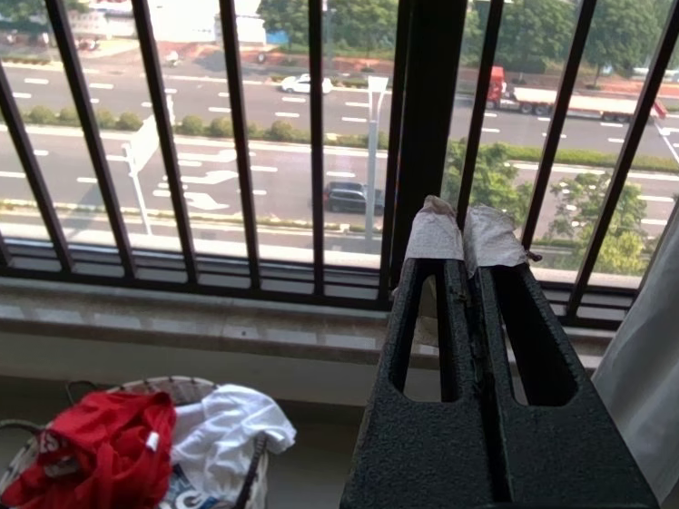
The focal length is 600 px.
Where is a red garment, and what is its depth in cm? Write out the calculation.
Location: (92, 486)
Endpoints: (24, 472), (169, 472)
Size in the image = 169 - 24 = 145 px
Physical size ≈ 19.4 cm
Depth = focal length × physical size / size in the image = 600 × 19.4 / 145 = 80.3 cm
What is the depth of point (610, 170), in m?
1.009
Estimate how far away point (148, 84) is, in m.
0.922
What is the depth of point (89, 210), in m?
1.114
